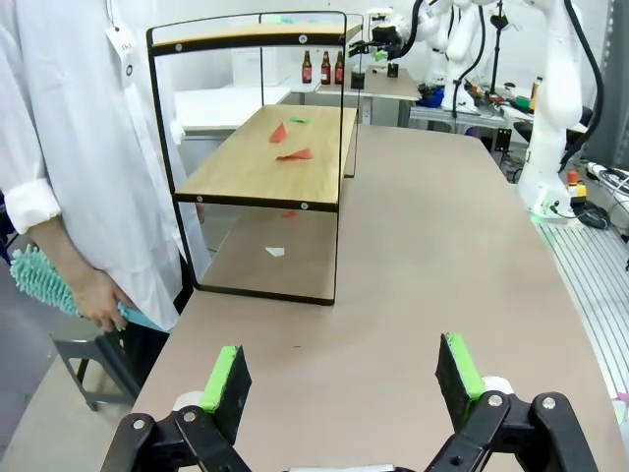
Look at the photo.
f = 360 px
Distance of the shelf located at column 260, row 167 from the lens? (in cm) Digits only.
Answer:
46.6
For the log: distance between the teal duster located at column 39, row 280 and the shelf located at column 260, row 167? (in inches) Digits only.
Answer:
20.1
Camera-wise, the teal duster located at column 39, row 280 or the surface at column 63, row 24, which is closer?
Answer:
surface at column 63, row 24
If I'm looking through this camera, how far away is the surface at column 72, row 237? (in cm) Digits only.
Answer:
52.7
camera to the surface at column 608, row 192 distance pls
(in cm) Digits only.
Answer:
98.4
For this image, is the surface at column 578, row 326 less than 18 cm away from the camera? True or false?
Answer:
false
